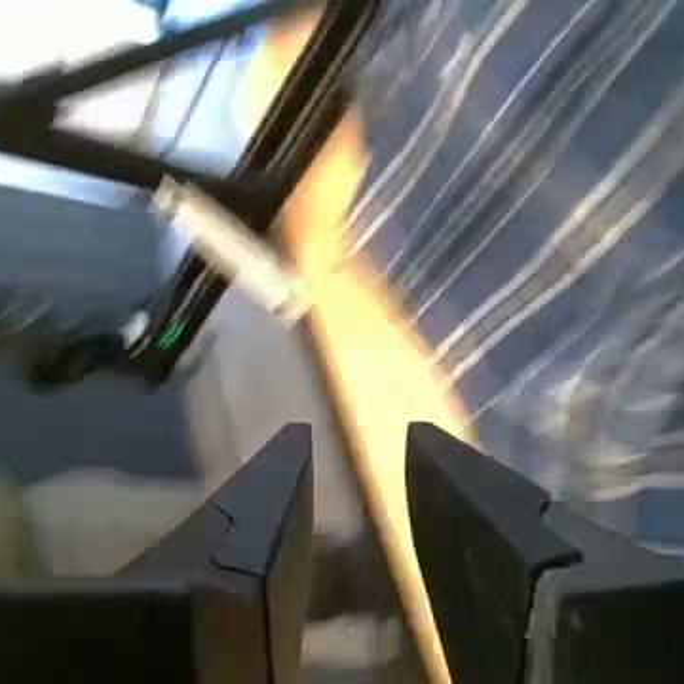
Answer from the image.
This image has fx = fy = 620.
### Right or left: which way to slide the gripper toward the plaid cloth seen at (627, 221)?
right

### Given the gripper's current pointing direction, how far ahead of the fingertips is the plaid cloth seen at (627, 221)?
17 cm

